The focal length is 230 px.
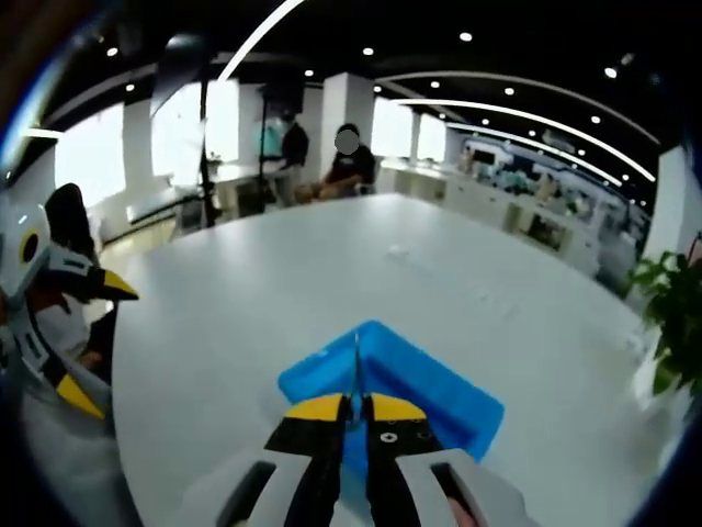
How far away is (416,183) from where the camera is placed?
295.6cm

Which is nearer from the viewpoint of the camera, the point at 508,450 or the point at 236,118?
the point at 508,450

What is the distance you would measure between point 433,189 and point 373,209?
104.07 inches

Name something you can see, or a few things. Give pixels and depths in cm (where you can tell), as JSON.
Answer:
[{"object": "container", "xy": [444, 401], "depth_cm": 19.7}, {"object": "tweezers", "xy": [357, 374]}]

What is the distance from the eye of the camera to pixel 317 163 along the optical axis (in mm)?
3608

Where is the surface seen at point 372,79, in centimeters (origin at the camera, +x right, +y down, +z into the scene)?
(29.6, -320.1, 269.8)

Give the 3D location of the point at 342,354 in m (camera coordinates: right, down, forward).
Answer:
(-0.011, 0.076, 0.227)

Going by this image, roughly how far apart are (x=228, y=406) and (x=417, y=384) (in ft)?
0.657

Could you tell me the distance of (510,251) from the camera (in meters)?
0.602

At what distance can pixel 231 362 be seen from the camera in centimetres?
24.0

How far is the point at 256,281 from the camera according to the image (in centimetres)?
38.7

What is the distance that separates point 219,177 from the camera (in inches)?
68.67

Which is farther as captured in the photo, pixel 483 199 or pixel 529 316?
pixel 483 199

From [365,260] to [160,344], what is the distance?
0.405 m

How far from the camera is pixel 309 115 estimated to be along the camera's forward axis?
313.4 centimetres

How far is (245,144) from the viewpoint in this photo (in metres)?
2.884

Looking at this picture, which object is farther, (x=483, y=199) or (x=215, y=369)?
(x=483, y=199)

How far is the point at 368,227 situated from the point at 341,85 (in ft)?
11.071
